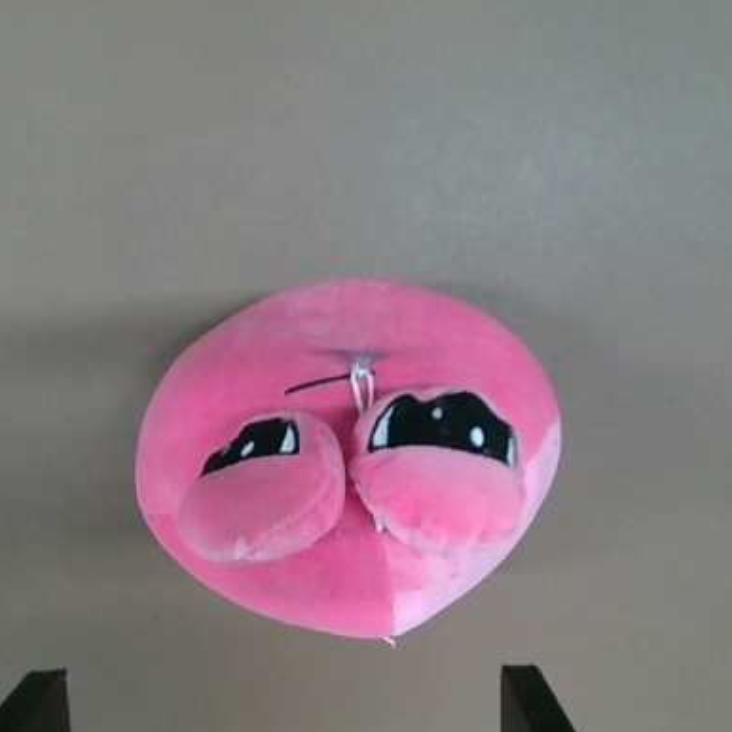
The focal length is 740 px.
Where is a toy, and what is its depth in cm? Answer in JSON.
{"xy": [349, 450], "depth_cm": 23.8}
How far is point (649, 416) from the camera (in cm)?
38.7
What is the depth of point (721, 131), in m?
0.35
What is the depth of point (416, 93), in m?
0.35
